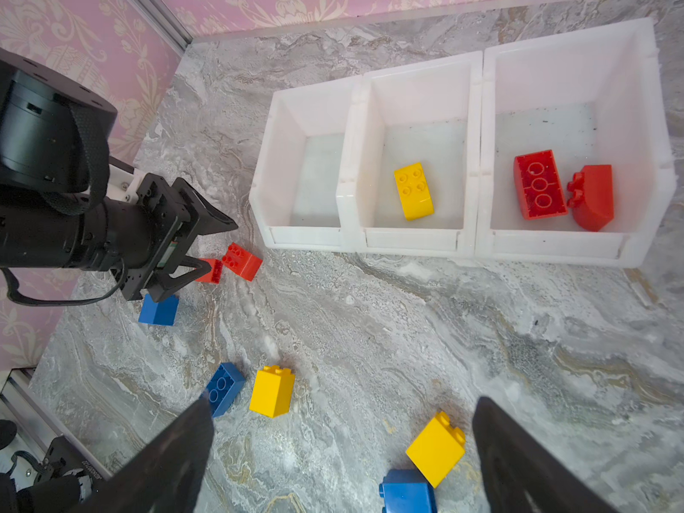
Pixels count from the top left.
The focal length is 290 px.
<question>To end up at the yellow round-ended plastic brick near (414, 190), should the red slope-topped plastic brick near (591, 198) be nudged left or right?</question>
<answer>left</answer>
<question>If only the long red plastic brick near (540, 184) can move, must it move right to line up with the gripper?</question>
<answer>no</answer>
<question>Would advancing the gripper 14 in along its pointing direction carry the fingertips beyond the point level with the red slope-topped plastic brick near (591, 198)?</question>
<answer>yes</answer>
<question>In the camera frame, which vertical direction should the end effector take to avoid the red slope-topped plastic brick near (591, 198): down or up?</question>
<answer>down</answer>
